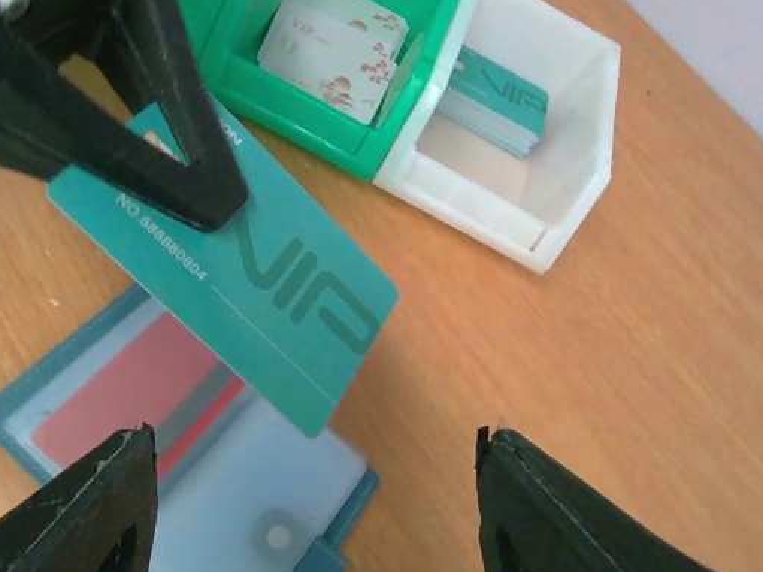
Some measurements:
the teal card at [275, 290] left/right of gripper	Left.
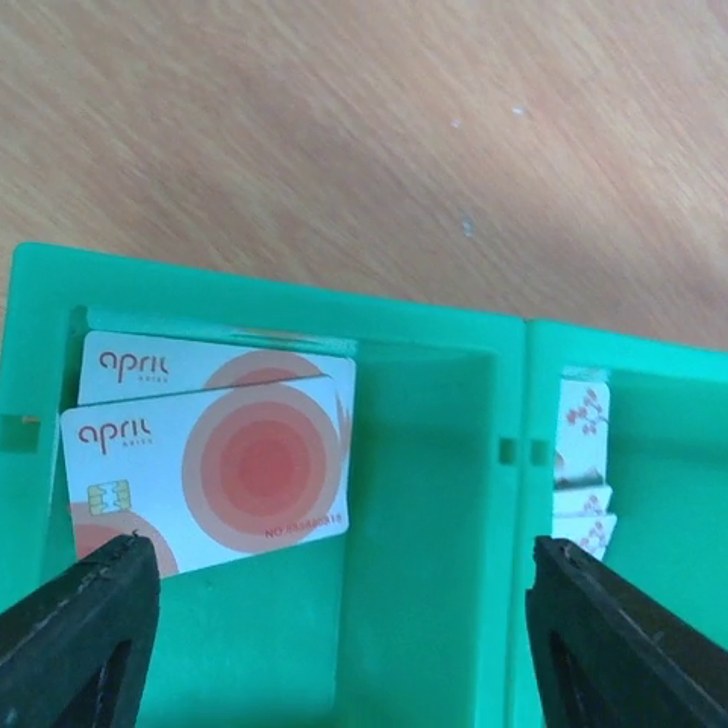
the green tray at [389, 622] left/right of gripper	Right.
